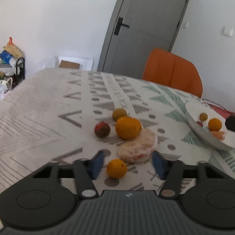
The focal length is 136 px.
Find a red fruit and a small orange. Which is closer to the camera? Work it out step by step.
Red fruit: pixel (102, 129), depth ≈ 20.1 cm
Small orange: pixel (117, 170), depth ≈ 15.0 cm
Depths: 15.0 < 20.1
Answer: small orange
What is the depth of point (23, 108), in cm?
19.6
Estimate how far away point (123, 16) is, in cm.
122.6
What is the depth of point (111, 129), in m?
0.232
